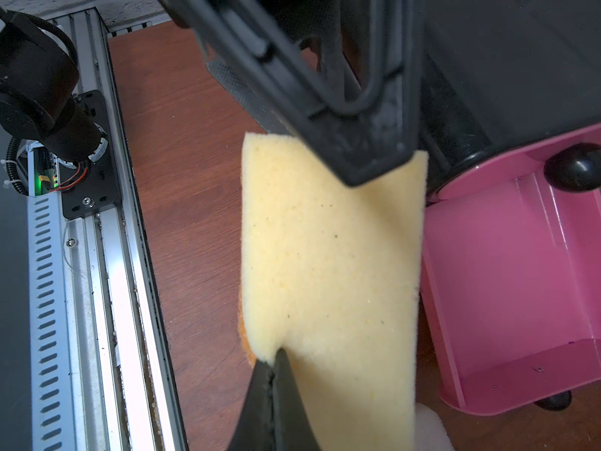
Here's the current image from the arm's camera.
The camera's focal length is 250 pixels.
**Question:** In this picture, how far from the camera is pixel [346, 417], in millimetres? A rough figure will do.
**Answer:** 86 millimeters

**Question:** In this picture, how far from the camera is pixel [96, 31], in millimetres? A rough figure will do.
**Answer:** 385 millimeters

**Question:** In this picture, how far from the camera is pixel [157, 91], in millimetres? A rough figure will do.
**Answer:** 363 millimeters

**Question:** In this picture, how far from the camera is pixel [1, 54], in millimetres? A rough figure will do.
**Answer:** 196 millimeters

**Question:** In this picture, how far from the camera is pixel [331, 338], in millimetres? A rough figure will do.
**Answer:** 86 millimeters

**Question:** In this picture, how far from the camera is pixel [407, 397], in millimetres? A rough figure will do.
**Answer:** 91 millimeters

**Question:** At what distance from the camera does pixel [447, 147] appear, in millimetres? A rough figure will do.
**Answer:** 163 millimeters

